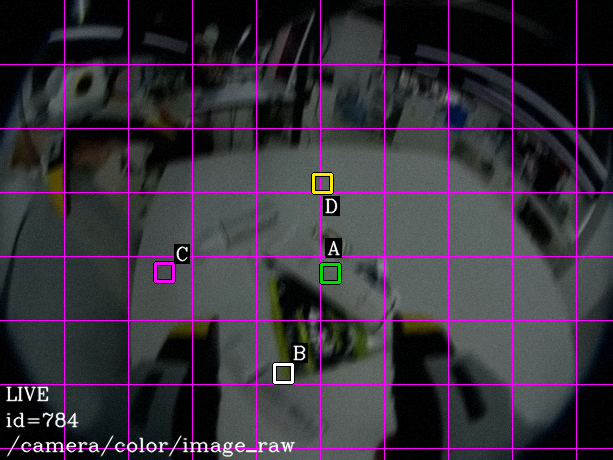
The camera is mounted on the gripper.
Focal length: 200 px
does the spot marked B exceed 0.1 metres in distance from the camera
Yes.
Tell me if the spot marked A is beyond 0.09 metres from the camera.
Yes.
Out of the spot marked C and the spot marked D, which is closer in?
The spot marked C.
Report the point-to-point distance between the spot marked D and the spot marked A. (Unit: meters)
0.22 metres.
